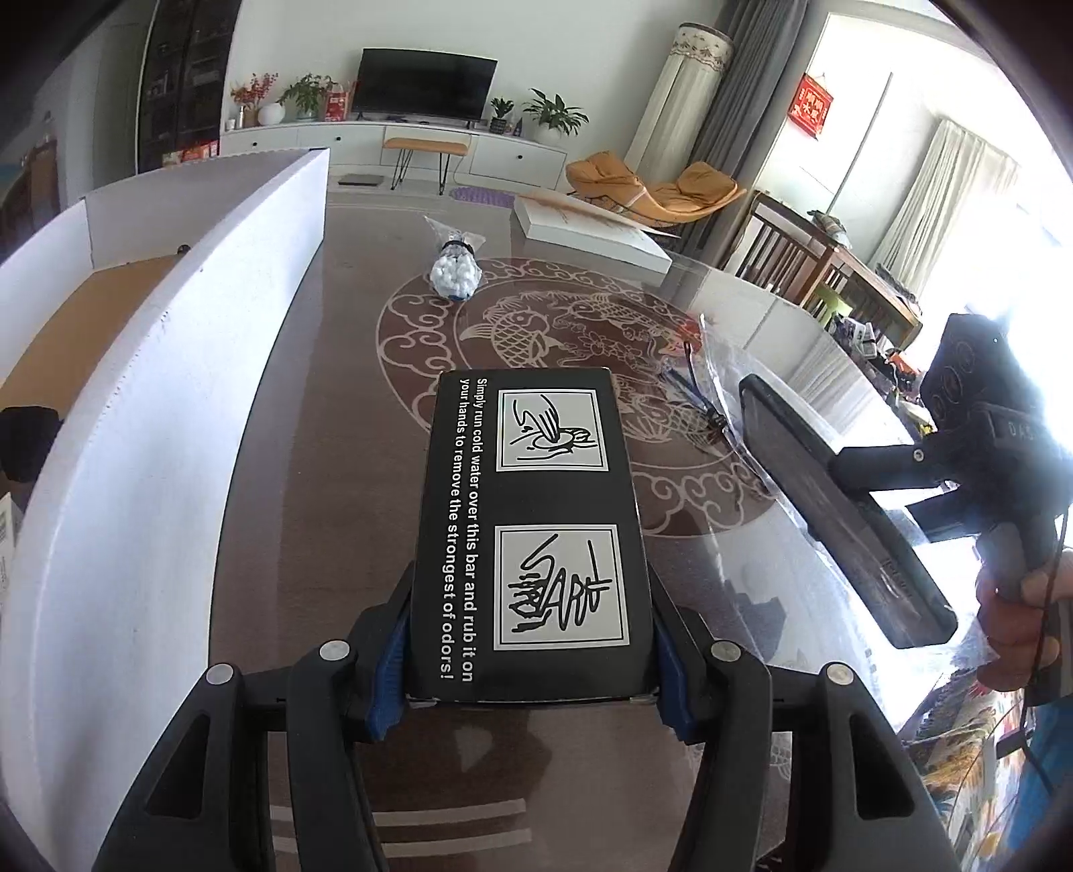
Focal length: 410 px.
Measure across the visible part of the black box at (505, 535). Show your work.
True size ~ 5.6 cm
Edge pixels: (418, 535), (640, 535)
Size in pixels = 640 - 418 = 222 px
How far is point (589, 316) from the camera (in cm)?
35.7
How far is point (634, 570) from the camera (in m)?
0.096
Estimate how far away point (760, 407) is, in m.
0.163
